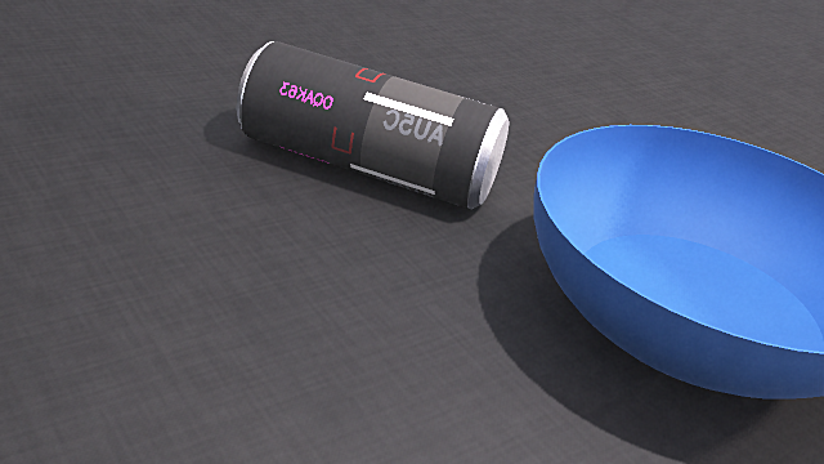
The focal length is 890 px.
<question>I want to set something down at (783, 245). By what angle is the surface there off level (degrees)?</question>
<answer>approximately 45 deg</answer>
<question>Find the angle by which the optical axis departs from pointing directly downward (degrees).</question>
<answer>approximately 57 deg</answer>
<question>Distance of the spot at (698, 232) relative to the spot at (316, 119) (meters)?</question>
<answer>approximately 0.203 m</answer>
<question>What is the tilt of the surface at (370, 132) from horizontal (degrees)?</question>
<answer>approximately 72 deg</answer>
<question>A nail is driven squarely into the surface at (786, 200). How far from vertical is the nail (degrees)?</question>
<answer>approximately 68 deg</answer>
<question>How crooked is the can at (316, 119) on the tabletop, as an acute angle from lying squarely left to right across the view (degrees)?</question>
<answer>approximately 20 deg</answer>
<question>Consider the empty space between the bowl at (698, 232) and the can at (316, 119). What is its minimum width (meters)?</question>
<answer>approximately 0.030 m</answer>
